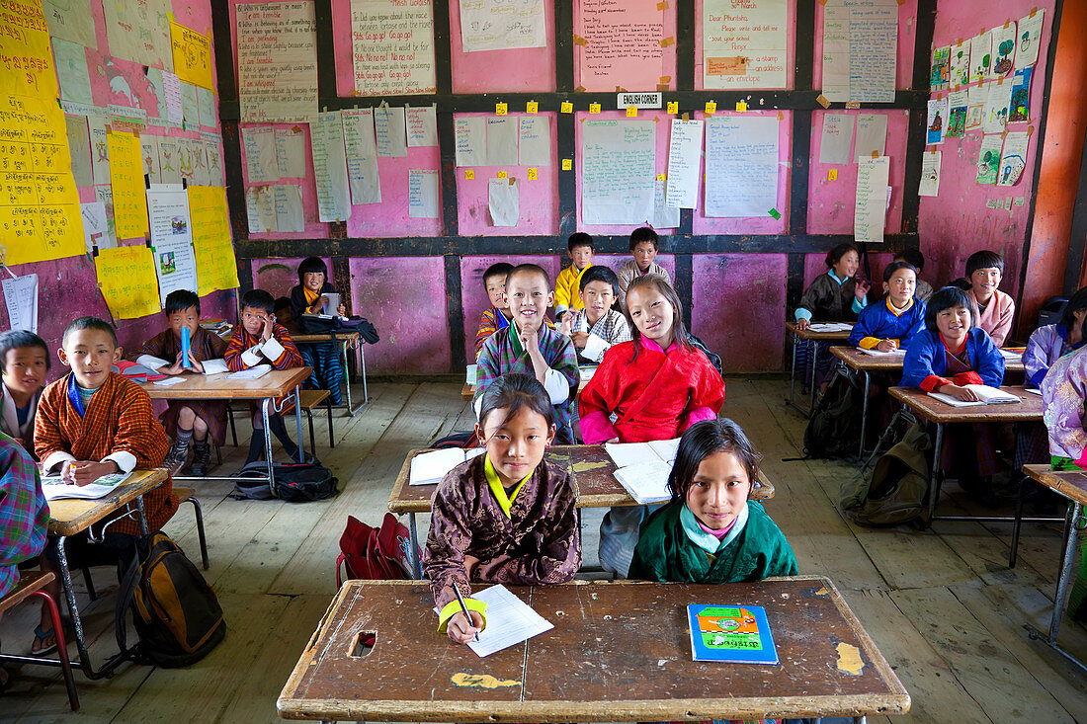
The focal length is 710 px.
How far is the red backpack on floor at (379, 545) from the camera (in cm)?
253.7
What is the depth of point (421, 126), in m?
6.05
